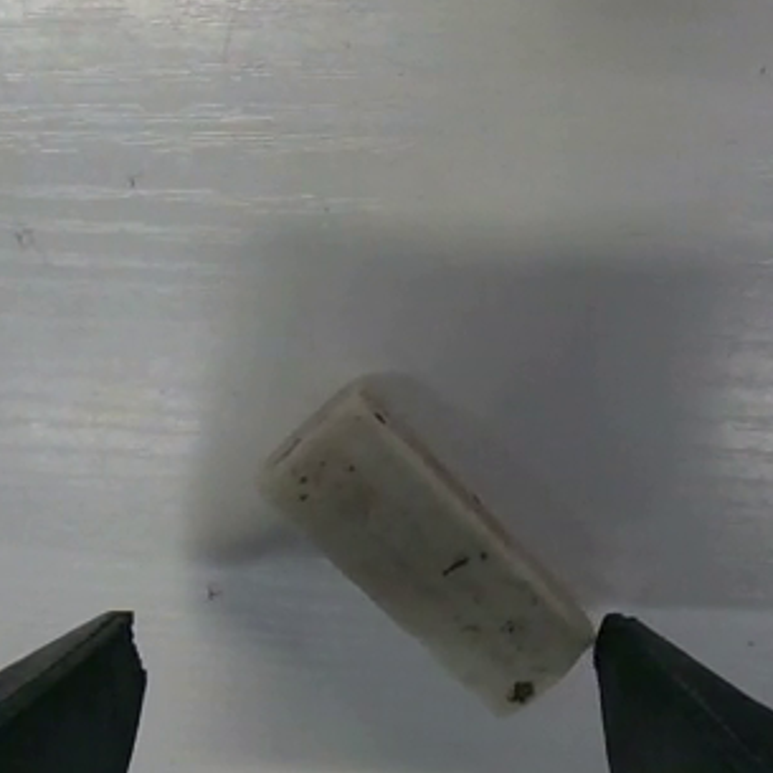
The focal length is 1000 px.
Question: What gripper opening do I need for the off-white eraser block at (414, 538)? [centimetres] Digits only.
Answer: 2.1

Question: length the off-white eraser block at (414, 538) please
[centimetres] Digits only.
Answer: 5.6

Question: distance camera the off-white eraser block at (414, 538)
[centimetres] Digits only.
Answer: 14.4

